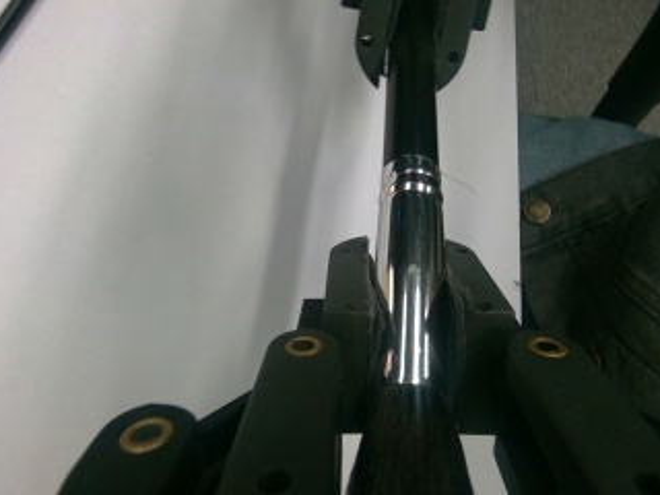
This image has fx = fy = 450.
distance from the spot at (46, 139) to the chrome ferrule at (409, 300) (metres):
0.17
farther one between the chrome ferrule at (409, 300) and the spot at (328, 159):
spot at (328, 159)
camera range gap the spot at (553, 52) over the spot at (25, 180) (metres):
0.73
the spot at (566, 203) depth from viewpoint (metres):
0.27
